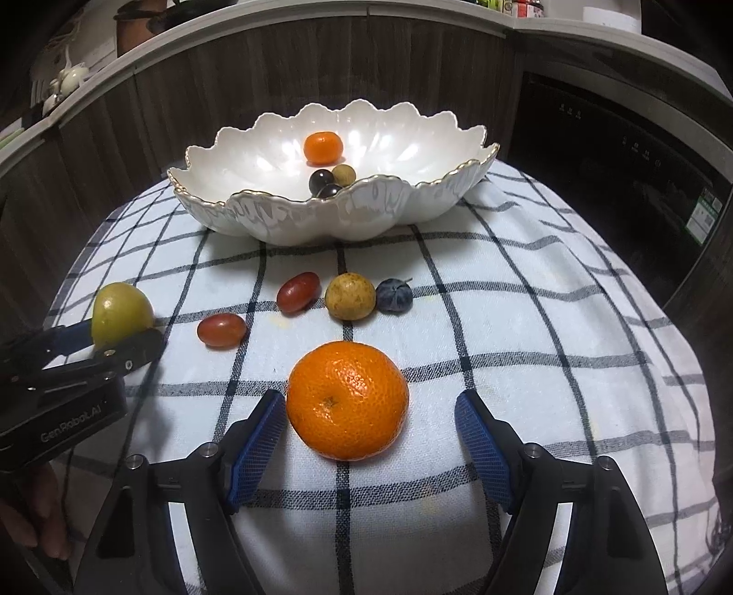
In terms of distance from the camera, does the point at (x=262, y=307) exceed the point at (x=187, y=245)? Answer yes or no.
No.
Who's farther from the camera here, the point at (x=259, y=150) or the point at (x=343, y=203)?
point at (x=259, y=150)
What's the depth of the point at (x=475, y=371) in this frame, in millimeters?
133
